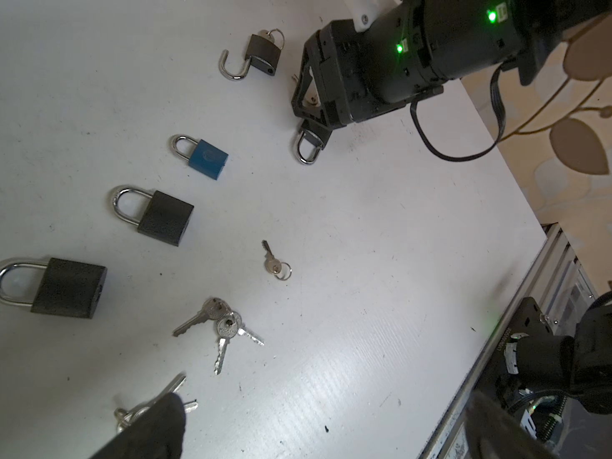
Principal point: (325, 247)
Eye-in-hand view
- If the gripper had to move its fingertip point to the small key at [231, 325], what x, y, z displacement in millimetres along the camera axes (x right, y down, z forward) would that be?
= (-73, 4, 122)
